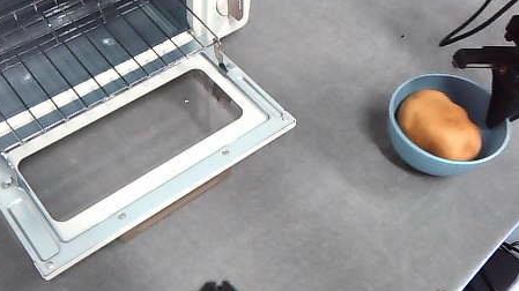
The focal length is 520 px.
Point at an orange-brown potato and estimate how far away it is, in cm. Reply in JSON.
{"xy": [435, 122], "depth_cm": 54.5}
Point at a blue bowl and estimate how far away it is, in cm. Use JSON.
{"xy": [460, 89], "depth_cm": 57.8}
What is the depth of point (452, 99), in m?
0.58
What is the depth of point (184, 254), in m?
0.51
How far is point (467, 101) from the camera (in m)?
0.58
